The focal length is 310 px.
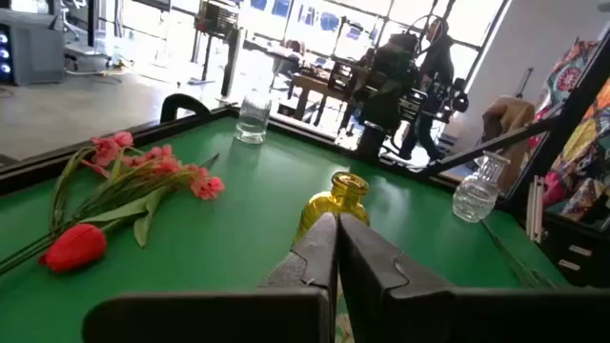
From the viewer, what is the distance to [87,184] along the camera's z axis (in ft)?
1.209

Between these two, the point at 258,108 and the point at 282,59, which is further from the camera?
the point at 282,59

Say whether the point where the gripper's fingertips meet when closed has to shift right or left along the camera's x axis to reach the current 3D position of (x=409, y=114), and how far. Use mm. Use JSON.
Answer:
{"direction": "right", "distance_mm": 180}

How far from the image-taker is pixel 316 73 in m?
2.101

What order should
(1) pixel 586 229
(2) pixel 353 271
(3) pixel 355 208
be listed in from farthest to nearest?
(1) pixel 586 229, (3) pixel 355 208, (2) pixel 353 271

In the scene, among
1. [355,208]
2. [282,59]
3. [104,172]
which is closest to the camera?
[355,208]

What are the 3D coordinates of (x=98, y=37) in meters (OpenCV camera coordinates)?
(-3.030, -1.981, 4.413)

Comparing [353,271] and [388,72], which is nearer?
[353,271]

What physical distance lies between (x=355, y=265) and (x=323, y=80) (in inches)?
79.50

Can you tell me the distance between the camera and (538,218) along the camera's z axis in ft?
2.113

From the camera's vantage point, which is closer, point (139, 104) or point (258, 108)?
point (258, 108)

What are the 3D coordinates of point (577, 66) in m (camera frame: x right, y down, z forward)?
(2.408, -0.970, 2.734)

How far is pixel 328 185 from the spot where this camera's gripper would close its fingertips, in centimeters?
46.2

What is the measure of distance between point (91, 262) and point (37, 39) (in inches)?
136.92

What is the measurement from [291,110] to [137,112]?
1488 millimetres

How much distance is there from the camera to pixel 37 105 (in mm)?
2424

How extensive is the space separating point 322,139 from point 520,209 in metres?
0.487

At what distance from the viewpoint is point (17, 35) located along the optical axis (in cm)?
251.4

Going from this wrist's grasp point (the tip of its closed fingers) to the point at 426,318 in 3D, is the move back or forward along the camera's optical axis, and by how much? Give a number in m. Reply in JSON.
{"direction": "back", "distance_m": 0.068}

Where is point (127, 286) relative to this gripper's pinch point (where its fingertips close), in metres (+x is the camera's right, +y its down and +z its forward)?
(-0.164, 0.076, 0.151)

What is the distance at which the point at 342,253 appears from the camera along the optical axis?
0.289ft

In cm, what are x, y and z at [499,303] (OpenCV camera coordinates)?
(2.1, 1.4, 3.4)

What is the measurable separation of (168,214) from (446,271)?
1.213 feet

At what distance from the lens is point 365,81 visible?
576 mm

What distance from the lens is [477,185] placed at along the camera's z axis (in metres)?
0.586

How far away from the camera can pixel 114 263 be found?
0.907 ft

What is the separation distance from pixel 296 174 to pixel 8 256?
396 mm
